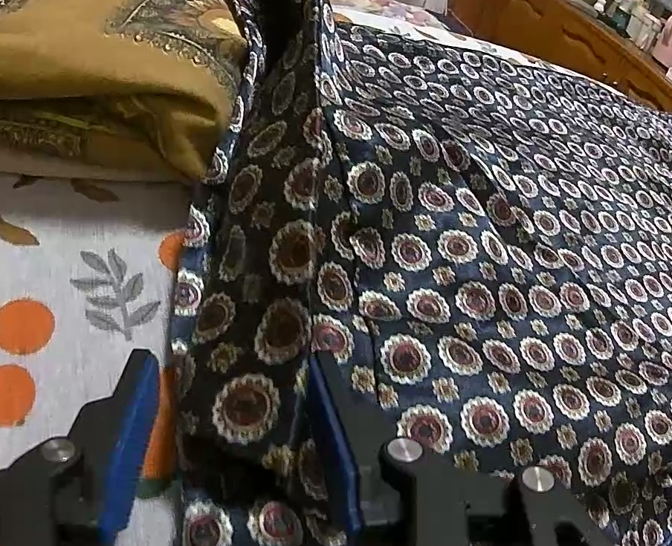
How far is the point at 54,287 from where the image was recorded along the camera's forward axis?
0.404 ft

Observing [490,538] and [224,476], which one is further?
[224,476]

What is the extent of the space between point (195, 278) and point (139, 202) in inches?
1.76

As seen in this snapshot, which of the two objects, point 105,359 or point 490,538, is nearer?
point 490,538

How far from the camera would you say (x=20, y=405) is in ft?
0.323

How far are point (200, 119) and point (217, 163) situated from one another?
16 millimetres

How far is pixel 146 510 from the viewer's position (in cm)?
9.6

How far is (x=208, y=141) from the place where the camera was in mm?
143

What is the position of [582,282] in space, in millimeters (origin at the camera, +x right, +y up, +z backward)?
(118, -6, -194)

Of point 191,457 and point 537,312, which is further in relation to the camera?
point 537,312

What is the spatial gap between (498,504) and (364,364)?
0.215ft

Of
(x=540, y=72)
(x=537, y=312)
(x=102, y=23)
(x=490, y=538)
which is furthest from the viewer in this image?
(x=540, y=72)

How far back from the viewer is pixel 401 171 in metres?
0.181

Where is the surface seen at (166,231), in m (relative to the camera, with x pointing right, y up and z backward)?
(-0.058, 0.014, -0.150)

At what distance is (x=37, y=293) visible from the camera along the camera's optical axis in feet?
0.393

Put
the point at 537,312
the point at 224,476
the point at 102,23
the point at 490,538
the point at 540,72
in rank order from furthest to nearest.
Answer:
the point at 540,72 > the point at 537,312 > the point at 102,23 > the point at 224,476 > the point at 490,538

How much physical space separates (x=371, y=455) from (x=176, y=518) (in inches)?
2.09

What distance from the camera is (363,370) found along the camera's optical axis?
134mm

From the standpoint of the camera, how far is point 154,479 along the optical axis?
102 millimetres

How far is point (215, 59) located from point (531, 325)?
0.156 meters

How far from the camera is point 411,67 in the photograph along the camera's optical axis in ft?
0.956

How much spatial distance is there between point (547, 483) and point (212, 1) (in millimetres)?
205

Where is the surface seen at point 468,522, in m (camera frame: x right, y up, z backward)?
(0.027, -0.047, -0.075)
